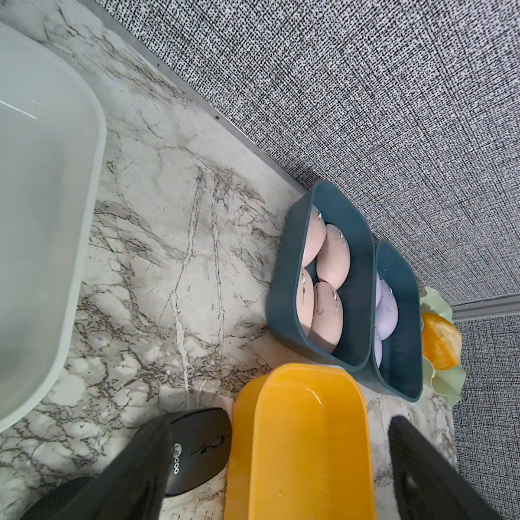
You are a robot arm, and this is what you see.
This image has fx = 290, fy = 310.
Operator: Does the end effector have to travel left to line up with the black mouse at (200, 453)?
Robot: yes
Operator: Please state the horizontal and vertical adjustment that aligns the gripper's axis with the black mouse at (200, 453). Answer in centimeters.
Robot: left: 6.2 cm; down: 15.6 cm
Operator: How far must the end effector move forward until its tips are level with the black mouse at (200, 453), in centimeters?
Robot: 8.9 cm
